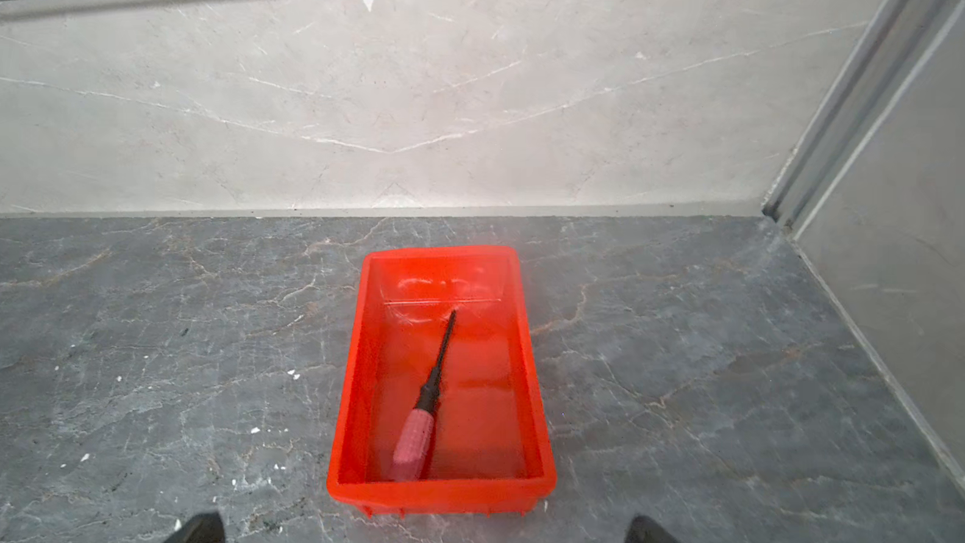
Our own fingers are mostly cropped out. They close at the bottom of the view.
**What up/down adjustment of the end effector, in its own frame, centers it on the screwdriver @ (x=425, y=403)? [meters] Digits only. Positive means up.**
-0.120

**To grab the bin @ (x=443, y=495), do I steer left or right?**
right

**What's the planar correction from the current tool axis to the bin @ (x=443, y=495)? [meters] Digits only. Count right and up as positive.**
[0.010, -0.110]

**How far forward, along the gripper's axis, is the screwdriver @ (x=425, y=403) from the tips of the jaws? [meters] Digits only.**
0.181

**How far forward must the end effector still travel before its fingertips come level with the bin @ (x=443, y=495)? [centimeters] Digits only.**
9.7

